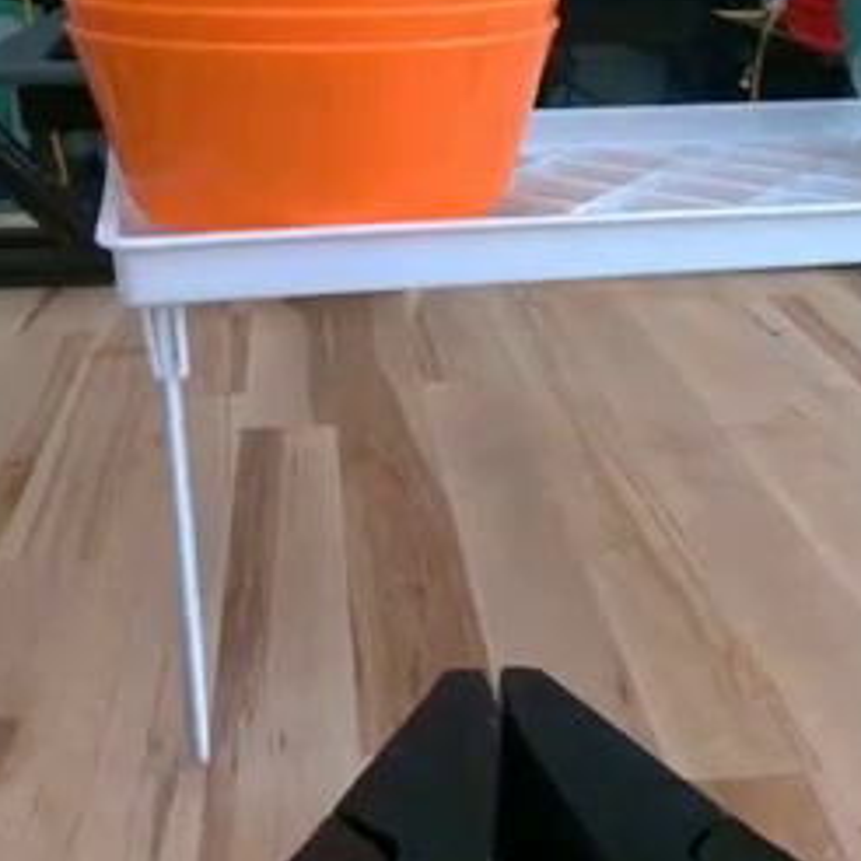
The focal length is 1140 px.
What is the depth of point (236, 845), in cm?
30.1
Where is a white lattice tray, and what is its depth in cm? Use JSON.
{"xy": [680, 169], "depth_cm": 35.1}
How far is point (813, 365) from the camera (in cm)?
59.7
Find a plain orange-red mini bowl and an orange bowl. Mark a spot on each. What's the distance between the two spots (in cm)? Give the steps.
Plain orange-red mini bowl: pixel (502, 15), depth ≈ 26.0 cm
Orange bowl: pixel (271, 134), depth ≈ 25.7 cm
Gap in the image plane ≈ 6.0 cm
Depth gap = 26.0 - 25.7 = 0.3 cm
Distance = √(gap in the image plane² + depth gap²) = √(6.0² + 0.3²) = 6.0 cm
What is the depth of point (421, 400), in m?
0.56
